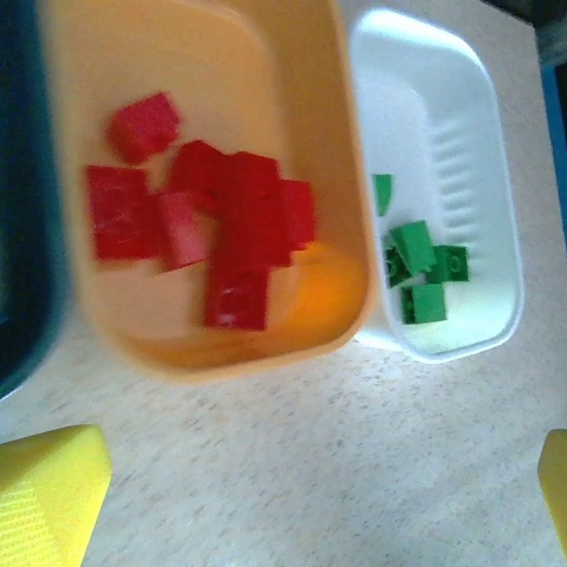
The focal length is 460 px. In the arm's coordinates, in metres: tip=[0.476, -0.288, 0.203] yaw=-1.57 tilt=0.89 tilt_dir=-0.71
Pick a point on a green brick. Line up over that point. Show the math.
Green brick: at (412, 236)
Going straight down, the gripper lands at: (100, 392)
Gap right in the image ≈ 0.221 m
Gap up in the image ≈ 0.115 m
Image right, in the arm's axes = (cos(yaw), sin(yaw)) = (cos(-1.57), sin(-1.57)) = (0.001, -1.000)
Image up, in the arm's axes = (-sin(yaw), cos(yaw)) = (1.000, 0.001)
Move = gap right · image right + gap up · image up = 0.221 · (0.001, -1.000) + 0.115 · (1.000, 0.001) = (0.115, -0.221) m
Goal = tip + move = (0.476, -0.288) + (0.115, -0.221) = (0.591, -0.509) m
Distance to move = √(0.115² + (-0.221)²) = 0.249 m
Lined up before the move (within 0.02 m)? 0.249 ≥ 0.02, so no
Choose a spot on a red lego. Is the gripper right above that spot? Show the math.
Red lego: at (142, 130)
Going straight down, the gripper lands at: (100, 392)
Gap right in the image ≈ 0.002 m
Gap up in the image ≈ 0.133 m
Image right, in the arm's axes = (cos(yaw), sin(yaw)) = (cos(-1.57), sin(-1.57)) = (0.001, -1.000)
Image up, in the arm's axes = (-sin(yaw), cos(yaw)) = (1.000, 0.001)
Move = gap right · image right + gap up · image up = 0.002 · (0.001, -1.000) + 0.133 · (1.000, 0.001) = (0.133, -0.002) m
Goal = tip + move = (0.476, -0.288) + (0.133, -0.002) = (0.609, -0.290) m
Distance to move = √(0.133² + (-0.002)²) = 0.133 m
Lined up (within 0.02 m)? 0.133 ≥ 0.02, so no
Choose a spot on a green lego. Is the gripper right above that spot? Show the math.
Green lego: at (451, 266)
Going straight down, the gripper lands at: (100, 392)
Gap right in the image ≈ 0.270 m
Gap up in the image ≈ 0.097 m
Image right, in the arm's axes = (cos(yaw), sin(yaw)) = (cos(-1.57), sin(-1.57)) = (0.001, -1.000)
Image up, in the arm's axes = (-sin(yaw), cos(yaw)) = (1.000, 0.001)
Move = gap right · image right + gap up · image up = 0.270 · (0.001, -1.000) + 0.097 · (1.000, 0.001) = (0.097, -0.270) m
Goal = tip + move = (0.476, -0.288) + (0.097, -0.270) = (0.573, -0.558) m
Distance to move = √(0.097² + (-0.270)²) = 0.287 m
Lined up (within 0.02 m)? 0.287 ≥ 0.02, so no
